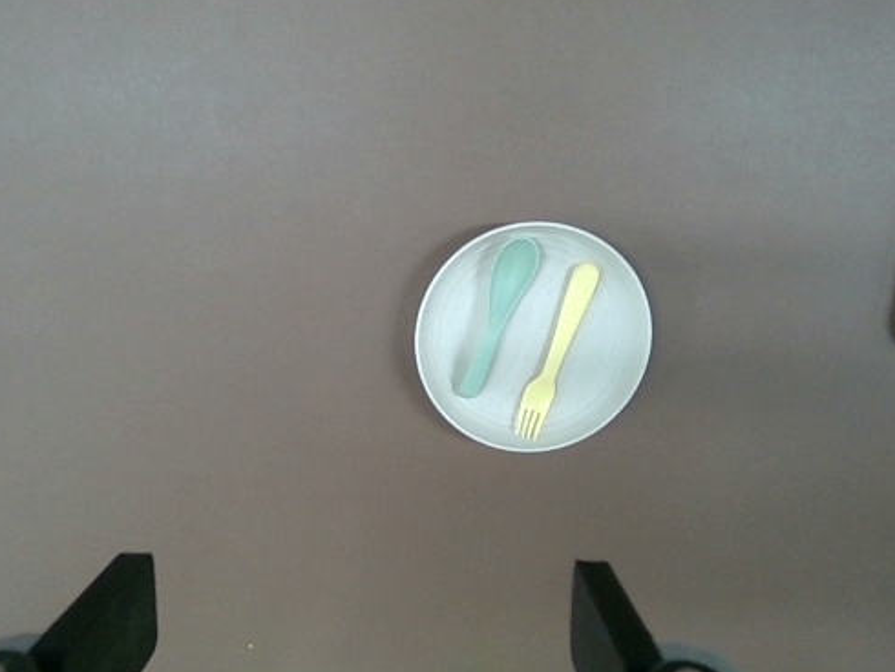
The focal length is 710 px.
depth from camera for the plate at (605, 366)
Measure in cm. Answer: 62
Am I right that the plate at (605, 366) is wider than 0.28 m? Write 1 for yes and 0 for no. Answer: 0
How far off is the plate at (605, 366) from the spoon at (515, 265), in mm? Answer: 121
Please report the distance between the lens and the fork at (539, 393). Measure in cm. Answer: 62
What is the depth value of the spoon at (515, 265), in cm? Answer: 59
